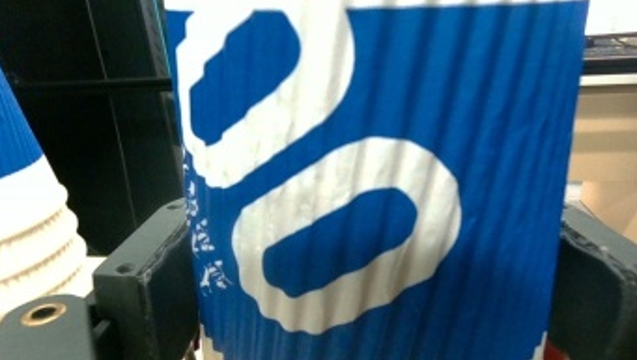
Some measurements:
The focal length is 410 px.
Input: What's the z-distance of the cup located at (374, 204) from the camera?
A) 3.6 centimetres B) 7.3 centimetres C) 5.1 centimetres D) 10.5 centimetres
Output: C)
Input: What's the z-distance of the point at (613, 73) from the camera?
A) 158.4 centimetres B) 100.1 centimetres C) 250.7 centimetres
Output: B)
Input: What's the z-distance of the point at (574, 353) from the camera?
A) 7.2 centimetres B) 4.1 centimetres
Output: A)
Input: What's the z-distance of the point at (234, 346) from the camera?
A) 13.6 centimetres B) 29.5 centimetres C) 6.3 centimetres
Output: C)
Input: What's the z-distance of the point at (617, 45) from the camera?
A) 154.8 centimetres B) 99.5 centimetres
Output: A)
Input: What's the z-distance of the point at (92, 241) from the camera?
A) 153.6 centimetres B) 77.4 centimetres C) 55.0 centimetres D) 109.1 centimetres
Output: A)
